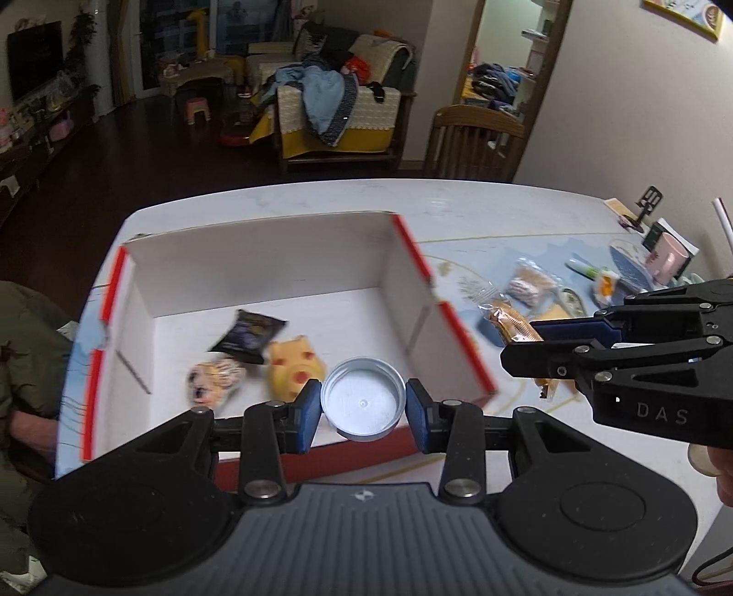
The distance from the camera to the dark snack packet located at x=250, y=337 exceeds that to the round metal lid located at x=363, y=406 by 15.7 centimeters.
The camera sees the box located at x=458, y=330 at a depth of 25.5 centimeters.
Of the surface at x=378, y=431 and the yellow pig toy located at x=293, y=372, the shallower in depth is the surface at x=378, y=431.
